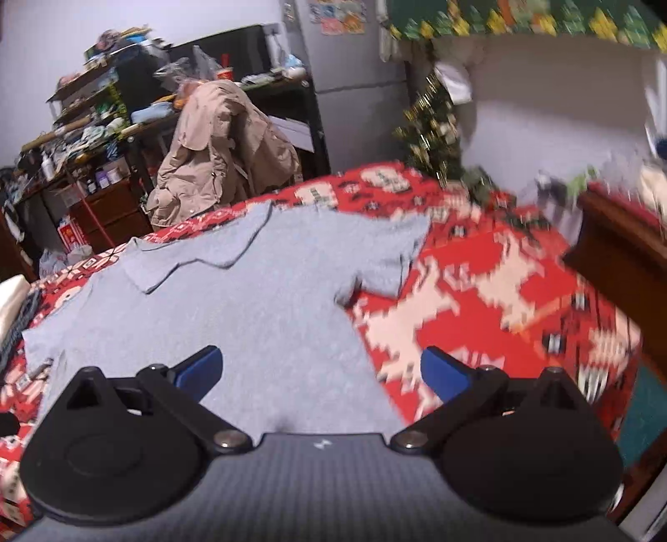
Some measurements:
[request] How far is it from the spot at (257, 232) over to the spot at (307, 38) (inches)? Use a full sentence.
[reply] distance from the spot at (257, 232) to the spot at (307, 38) is roughly 50.5 in
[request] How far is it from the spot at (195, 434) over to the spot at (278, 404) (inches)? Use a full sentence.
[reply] distance from the spot at (195, 434) to the spot at (278, 404) is roughly 6.6 in
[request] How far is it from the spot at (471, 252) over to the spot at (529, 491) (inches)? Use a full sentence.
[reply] distance from the spot at (471, 252) to the spot at (529, 491) is roughly 12.4 in
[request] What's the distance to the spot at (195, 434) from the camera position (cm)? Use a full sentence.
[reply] The spot at (195, 434) appears at a camera distance of 5.6 cm.
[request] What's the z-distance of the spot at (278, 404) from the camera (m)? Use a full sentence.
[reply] The spot at (278, 404) appears at a camera distance of 0.211 m.
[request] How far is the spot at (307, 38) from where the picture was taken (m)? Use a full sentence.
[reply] The spot at (307, 38) lies at roughly 1.166 m from the camera.
